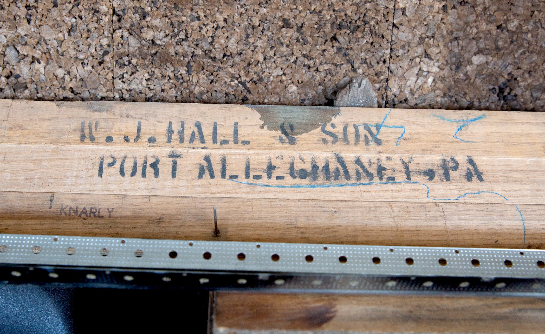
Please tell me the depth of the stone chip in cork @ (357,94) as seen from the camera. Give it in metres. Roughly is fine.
Seen from the camera, the stone chip in cork @ (357,94) lies at a depth of 0.45 metres.
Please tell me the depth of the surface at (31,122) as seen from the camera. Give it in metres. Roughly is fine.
Seen from the camera, the surface at (31,122) lies at a depth of 0.42 metres.
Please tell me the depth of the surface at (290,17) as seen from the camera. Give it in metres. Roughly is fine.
Seen from the camera, the surface at (290,17) lies at a depth of 0.45 metres.
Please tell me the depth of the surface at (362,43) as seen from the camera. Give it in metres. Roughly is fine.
Seen from the camera, the surface at (362,43) lies at a depth of 0.45 metres.
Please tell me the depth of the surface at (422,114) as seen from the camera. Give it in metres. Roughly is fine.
Seen from the camera, the surface at (422,114) lies at a depth of 0.45 metres.
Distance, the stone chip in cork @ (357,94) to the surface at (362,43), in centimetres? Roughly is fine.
Going straight from the stone chip in cork @ (357,94) to the surface at (362,43) covers 6 centimetres.
